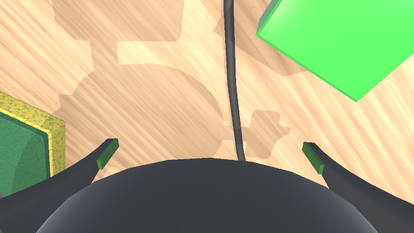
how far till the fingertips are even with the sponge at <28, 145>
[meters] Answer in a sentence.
For the fingertips to be even with the sponge at <28, 145>, the arm must advance 0.042 meters.

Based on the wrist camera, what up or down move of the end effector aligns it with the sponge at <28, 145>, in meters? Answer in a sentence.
To line the gripper up with the sponge at <28, 145> in its own frame, it must move 0.027 meters down.

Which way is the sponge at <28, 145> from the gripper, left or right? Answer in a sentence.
Relative to the end effector, the sponge at <28, 145> falls on the left.

